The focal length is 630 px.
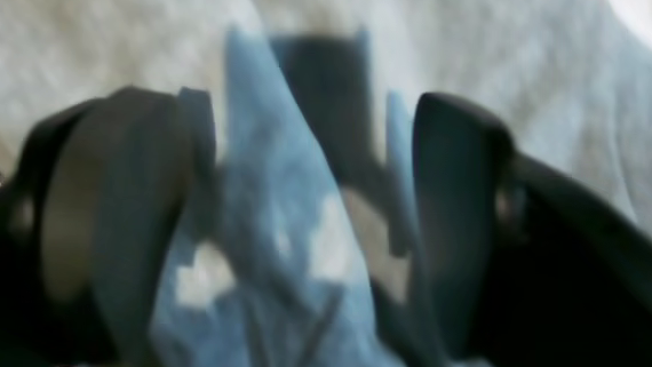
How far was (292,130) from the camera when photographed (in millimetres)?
184

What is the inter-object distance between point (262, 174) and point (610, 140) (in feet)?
0.398

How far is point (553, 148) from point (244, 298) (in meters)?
0.113

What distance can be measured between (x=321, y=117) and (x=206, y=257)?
0.055 metres

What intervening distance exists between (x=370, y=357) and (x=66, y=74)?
0.122 meters

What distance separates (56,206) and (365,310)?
0.433 ft

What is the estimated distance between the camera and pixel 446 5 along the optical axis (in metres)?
0.205

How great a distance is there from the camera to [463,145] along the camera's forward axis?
95 mm

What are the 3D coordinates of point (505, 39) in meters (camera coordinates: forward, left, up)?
(0.210, -0.059, 0.048)

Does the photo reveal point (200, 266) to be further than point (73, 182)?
Yes

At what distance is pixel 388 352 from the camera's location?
0.201 m

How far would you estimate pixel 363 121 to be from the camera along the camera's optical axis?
0.638ft

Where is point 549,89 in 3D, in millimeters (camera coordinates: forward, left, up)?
(214, -74, 32)

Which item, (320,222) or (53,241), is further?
(320,222)

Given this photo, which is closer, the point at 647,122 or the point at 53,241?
the point at 53,241

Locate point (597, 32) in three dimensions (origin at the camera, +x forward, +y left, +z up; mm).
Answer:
(217, -91, 51)

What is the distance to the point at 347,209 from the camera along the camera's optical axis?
7.70 inches

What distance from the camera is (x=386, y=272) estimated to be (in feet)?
0.659

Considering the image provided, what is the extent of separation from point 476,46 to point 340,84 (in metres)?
0.050

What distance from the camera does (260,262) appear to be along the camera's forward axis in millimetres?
183

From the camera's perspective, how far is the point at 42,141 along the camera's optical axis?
8.2cm
